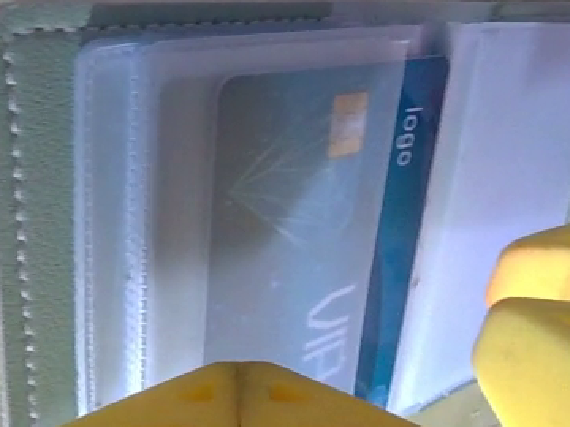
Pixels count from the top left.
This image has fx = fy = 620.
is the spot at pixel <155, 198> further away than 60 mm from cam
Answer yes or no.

Yes

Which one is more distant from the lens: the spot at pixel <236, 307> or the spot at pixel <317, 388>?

spot at pixel <236, 307>

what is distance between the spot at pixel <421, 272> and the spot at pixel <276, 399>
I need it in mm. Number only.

68

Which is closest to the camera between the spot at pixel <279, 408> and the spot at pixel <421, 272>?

spot at pixel <279, 408>

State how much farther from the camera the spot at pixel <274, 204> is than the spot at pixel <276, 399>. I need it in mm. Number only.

21

